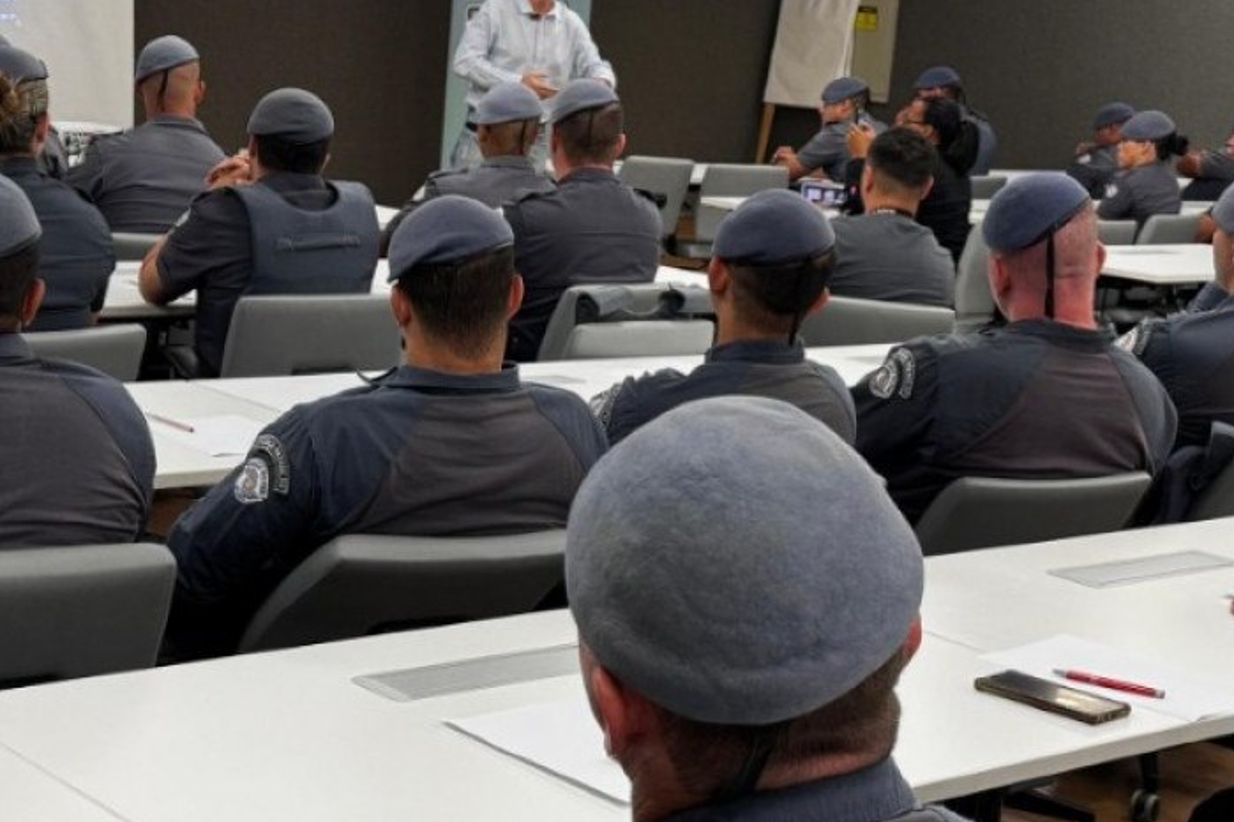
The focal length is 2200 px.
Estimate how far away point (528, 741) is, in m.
2.527
